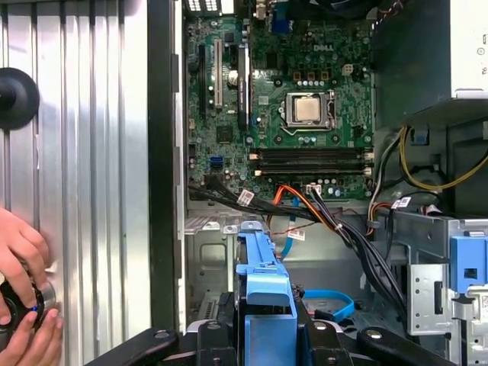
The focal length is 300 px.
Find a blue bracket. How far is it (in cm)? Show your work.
Position in the image: (270, 335)
Edge pixels: (246, 300), (292, 296)
Apparent size = sqrt((292 - 246)^2 + (300 - 296)^2) = 46 px
Physical size ≈ 1.8 cm
Distance = focal length * physical size / apparent size = 300 * 1.8 / 46 = 11.7 cm
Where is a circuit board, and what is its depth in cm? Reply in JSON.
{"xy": [302, 61], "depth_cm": 39.8}
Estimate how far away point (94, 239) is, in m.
0.418
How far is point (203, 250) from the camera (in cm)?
41.2
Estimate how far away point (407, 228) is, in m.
0.318
